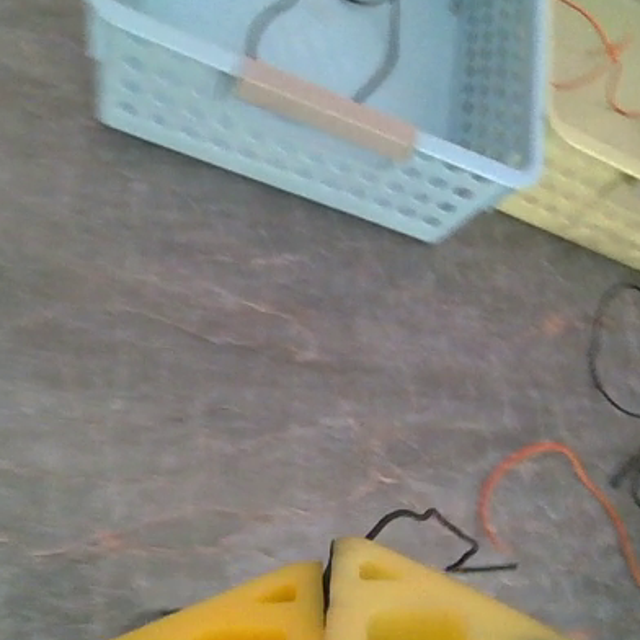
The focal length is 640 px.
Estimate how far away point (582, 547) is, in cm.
33.4
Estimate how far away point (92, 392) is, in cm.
27.3
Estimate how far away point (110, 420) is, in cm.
27.2
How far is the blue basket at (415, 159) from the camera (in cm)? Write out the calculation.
True size: about 21.2 cm
Edges: (98, 93), (544, 93)
Size in the image = 544 - 98 = 446 px
Distance = focal length * true size / size in the image = 640 * 21.2 / 446 = 30.4 cm
